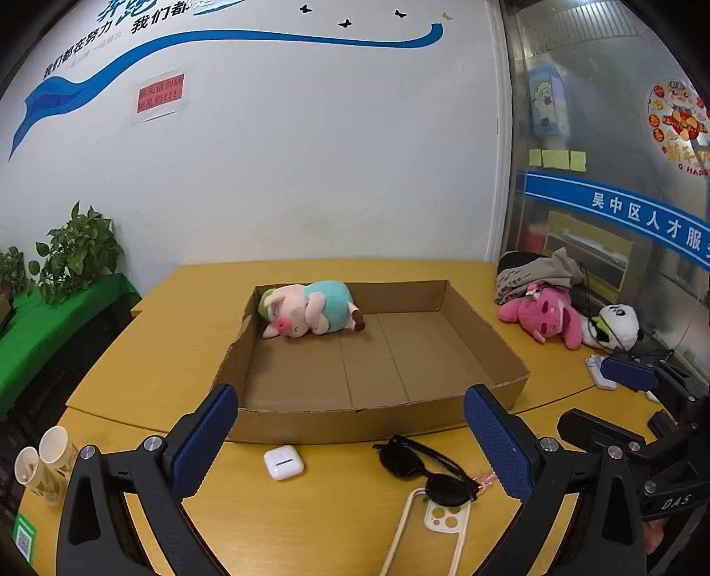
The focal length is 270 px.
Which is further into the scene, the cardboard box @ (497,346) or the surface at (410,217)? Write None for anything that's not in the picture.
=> surface at (410,217)
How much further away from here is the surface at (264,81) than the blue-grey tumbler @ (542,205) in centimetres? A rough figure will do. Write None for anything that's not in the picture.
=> None
